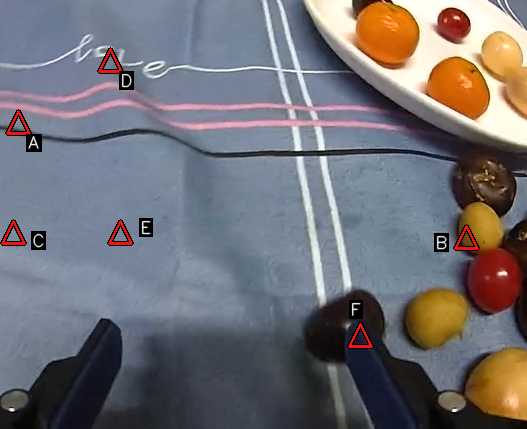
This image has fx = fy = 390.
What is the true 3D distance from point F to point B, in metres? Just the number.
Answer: 0.118
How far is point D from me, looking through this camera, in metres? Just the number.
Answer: 0.222
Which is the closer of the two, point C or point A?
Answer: point C
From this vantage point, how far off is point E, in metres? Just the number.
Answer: 0.169
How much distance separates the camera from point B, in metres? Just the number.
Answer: 0.190
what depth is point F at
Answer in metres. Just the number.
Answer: 0.109
